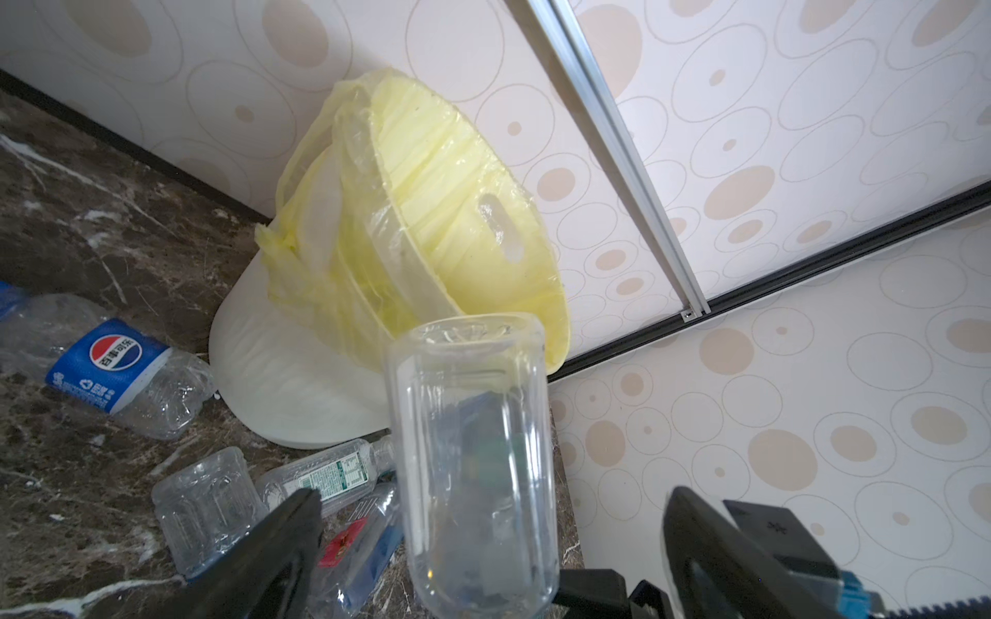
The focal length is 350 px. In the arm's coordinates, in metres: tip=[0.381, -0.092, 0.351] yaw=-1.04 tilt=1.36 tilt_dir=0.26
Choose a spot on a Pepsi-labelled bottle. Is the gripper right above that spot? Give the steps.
Pepsi-labelled bottle: pixel (136, 364)
Spot straight below the gripper: (112, 611)
Gap right in the image: about -0.077 m, after correcting for the viewing angle (in raw pixels, the point is right of the landing spot)
Gap up in the image: about 0.129 m
Image right, in the arm's axes = (cos(yaw), sin(yaw)) = (cos(-1.04), sin(-1.04)) = (0.506, -0.862)
Image up, in the arm's axes = (-sin(yaw), cos(yaw)) = (0.862, 0.506)
Move = gap right * image right + gap up * image up = -0.077 * (0.506, -0.862) + 0.129 * (0.862, 0.506) = (0.072, 0.132) m
Target = tip + move = (0.381, -0.092) + (0.072, 0.132) = (0.453, 0.040) m
Length of the move = sqrt(0.072^2 + 0.132^2) = 0.150 m
Lined up (within 0.02 m)? 0.150 >= 0.02, so no
